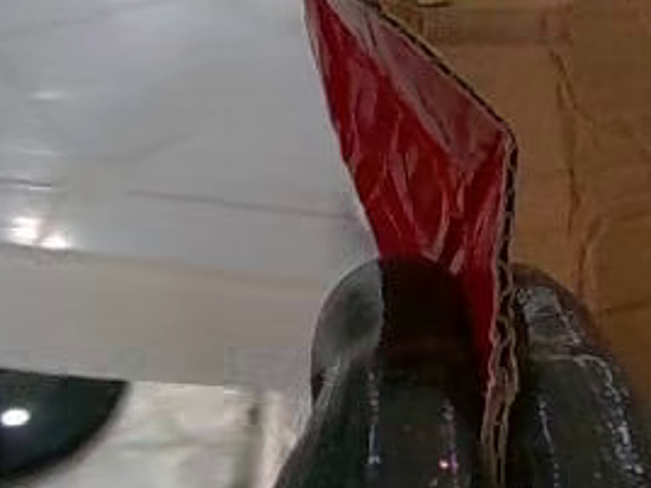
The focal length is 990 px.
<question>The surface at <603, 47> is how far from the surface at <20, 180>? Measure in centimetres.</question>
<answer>21.4</answer>
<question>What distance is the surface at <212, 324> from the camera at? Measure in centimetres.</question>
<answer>26.5</answer>
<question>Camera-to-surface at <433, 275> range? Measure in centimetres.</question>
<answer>10.1</answer>
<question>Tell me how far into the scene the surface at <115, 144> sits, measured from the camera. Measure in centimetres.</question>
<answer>33.8</answer>
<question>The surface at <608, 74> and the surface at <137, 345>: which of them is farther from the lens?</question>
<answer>surface at <137, 345></answer>
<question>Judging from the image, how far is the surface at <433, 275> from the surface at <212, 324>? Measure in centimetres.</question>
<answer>17.0</answer>
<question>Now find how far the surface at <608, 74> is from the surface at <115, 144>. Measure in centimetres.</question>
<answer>22.0</answer>
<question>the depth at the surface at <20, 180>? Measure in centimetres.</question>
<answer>31.6</answer>
